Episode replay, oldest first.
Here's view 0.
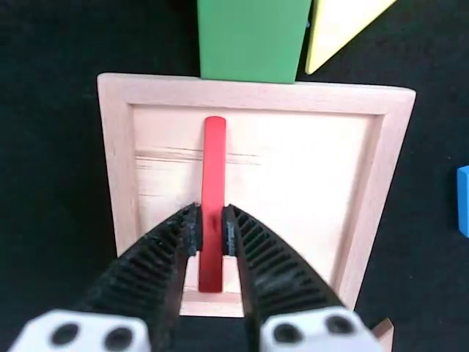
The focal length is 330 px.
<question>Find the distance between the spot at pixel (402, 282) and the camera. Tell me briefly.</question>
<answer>Somewhere near 0.187 m.</answer>
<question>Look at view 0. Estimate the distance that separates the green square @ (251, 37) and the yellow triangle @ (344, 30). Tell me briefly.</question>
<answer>About 0.036 m apart.</answer>
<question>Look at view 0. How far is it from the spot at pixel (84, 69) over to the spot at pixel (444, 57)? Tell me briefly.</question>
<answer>Close to 0.146 m.</answer>
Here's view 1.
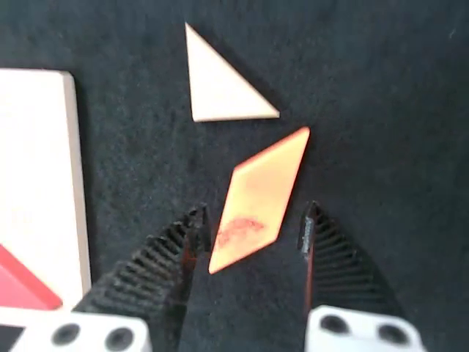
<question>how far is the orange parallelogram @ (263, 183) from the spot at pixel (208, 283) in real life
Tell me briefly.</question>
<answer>They're about 0.060 m apart.</answer>
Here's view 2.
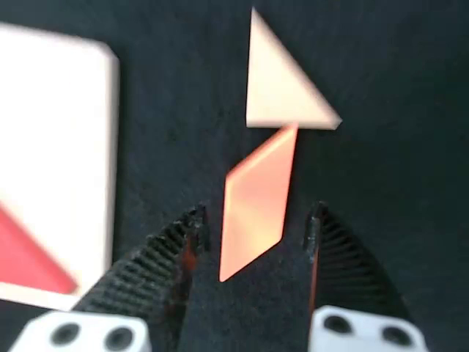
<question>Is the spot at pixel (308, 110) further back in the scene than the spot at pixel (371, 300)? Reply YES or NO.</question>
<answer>YES.</answer>
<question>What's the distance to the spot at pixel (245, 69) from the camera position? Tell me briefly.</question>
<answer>Close to 0.133 m.</answer>
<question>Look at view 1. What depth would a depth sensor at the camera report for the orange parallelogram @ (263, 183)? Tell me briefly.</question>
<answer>It's 0.142 m away.</answer>
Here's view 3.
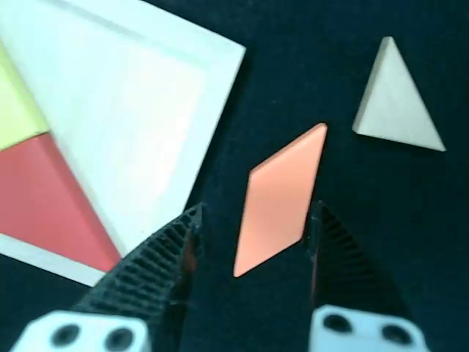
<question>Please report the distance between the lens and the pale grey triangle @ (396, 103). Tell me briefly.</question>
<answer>Around 0.128 m.</answer>
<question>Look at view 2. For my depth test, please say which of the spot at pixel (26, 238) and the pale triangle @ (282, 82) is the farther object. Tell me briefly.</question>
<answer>The spot at pixel (26, 238), it's more distant.</answer>
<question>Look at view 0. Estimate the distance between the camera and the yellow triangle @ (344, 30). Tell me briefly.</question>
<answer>Roughly 0.127 m from the viewpoint.</answer>
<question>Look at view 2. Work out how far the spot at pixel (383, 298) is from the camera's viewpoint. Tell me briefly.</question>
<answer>The camera is 0.084 m from the spot at pixel (383, 298).</answer>
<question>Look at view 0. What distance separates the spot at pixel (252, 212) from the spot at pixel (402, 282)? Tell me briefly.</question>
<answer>Best guess: 0.098 m.</answer>
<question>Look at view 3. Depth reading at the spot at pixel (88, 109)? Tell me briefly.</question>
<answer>The camera is 0.137 m from the spot at pixel (88, 109).</answer>
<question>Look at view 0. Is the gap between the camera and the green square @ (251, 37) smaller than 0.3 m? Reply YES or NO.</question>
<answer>YES.</answer>
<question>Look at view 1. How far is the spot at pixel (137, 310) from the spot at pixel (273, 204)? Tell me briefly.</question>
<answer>That's roughly 0.077 m.</answer>
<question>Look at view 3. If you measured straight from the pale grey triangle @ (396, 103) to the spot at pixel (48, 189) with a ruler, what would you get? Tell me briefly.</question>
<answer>approx 0.146 m</answer>
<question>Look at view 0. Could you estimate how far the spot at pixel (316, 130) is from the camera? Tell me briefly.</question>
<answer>The depth is 0.147 m.</answer>
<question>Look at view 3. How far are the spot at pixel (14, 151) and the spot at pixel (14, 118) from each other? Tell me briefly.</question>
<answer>0.013 m</answer>
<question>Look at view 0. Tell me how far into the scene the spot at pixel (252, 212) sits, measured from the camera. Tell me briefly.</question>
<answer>Roughly 0.165 m.</answer>
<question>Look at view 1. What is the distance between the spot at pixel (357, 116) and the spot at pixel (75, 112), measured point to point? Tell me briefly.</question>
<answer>0.122 m or so.</answer>
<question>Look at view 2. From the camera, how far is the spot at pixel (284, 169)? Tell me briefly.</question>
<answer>Its depth is about 0.140 m.</answer>
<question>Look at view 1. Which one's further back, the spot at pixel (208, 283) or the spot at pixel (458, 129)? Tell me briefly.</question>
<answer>That's the spot at pixel (208, 283).</answer>
